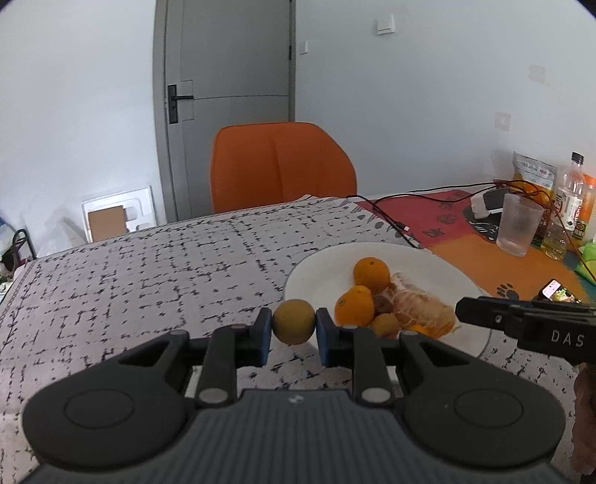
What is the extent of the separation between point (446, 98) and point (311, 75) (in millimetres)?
928

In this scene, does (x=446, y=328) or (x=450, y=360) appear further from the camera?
(x=446, y=328)

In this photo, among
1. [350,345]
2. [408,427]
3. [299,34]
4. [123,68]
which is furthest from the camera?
[299,34]

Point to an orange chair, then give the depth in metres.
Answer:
[279,164], 0.819 metres

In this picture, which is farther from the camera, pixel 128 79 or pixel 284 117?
pixel 284 117

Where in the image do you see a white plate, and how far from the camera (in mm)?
(410, 253), 320 mm

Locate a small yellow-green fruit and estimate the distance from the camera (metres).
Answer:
(293,317), 0.133 metres

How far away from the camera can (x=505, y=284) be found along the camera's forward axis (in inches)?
12.75

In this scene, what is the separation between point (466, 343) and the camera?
0.659 feet

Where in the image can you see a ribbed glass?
(520, 227)

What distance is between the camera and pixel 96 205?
131.6 centimetres

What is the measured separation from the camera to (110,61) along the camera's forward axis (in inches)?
39.76

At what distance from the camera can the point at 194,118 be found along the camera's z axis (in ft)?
4.610

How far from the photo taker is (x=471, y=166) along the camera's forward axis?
73.2 centimetres

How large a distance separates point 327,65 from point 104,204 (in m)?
1.488

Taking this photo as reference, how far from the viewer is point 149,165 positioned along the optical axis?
140.8cm

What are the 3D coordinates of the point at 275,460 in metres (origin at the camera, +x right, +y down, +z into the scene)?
(-0.004, 0.039, 0.040)

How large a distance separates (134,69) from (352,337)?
5.626 feet

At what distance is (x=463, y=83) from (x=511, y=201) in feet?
1.762

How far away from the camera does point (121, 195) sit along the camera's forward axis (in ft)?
4.526

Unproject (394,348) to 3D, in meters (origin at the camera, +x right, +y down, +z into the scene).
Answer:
(0.036, 0.037, 0.093)
